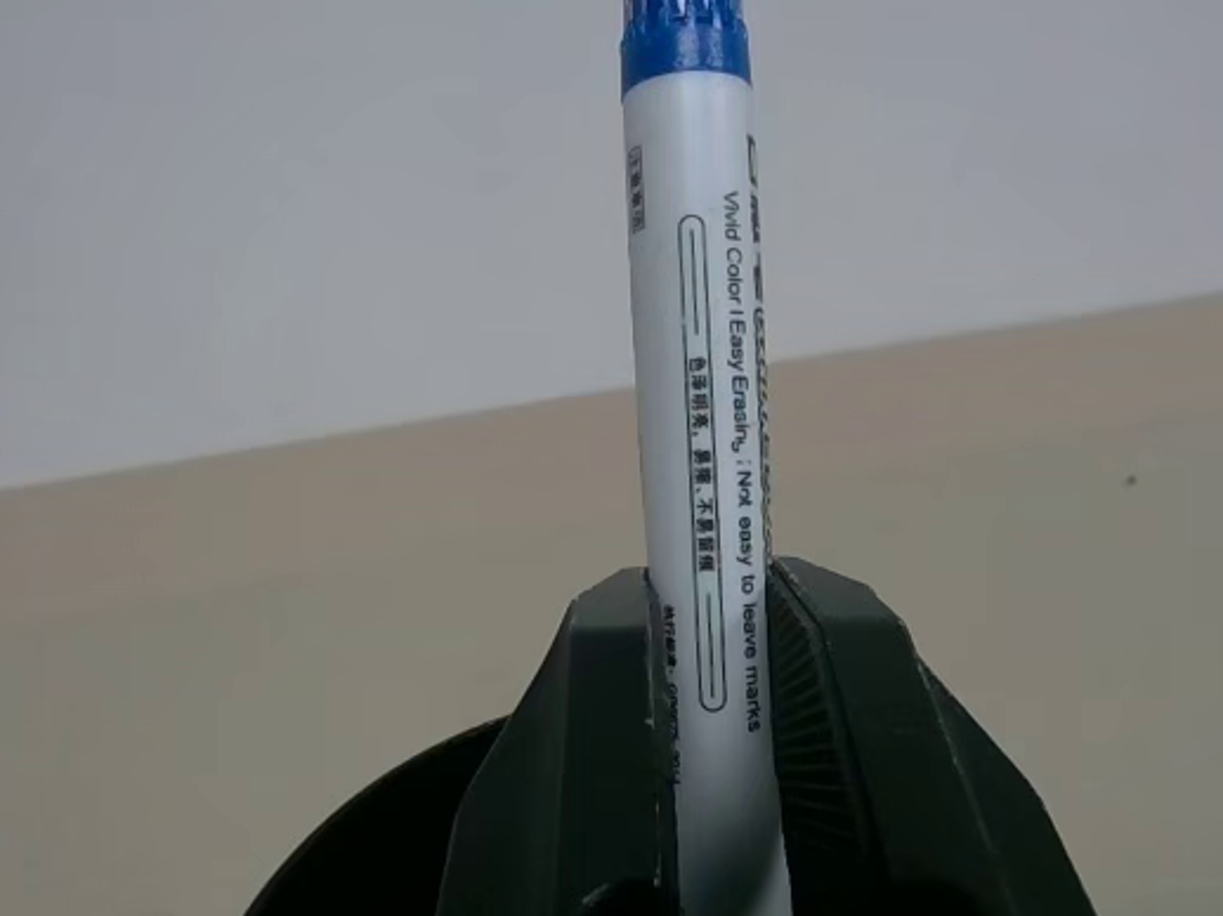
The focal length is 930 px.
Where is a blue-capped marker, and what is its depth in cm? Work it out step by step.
Location: (688, 95)
Edge pixels: (645, 492), (765, 486)
Apparent size = √((765 - 645)² + (492 - 486)²) = 120 px
Real size ≈ 1.2 cm
Depth = focal length · real size / apparent size = 930 · 1.2 / 120 = 9.3 cm
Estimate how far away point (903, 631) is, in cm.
7.6
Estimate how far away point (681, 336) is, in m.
0.092
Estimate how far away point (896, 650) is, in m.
0.074
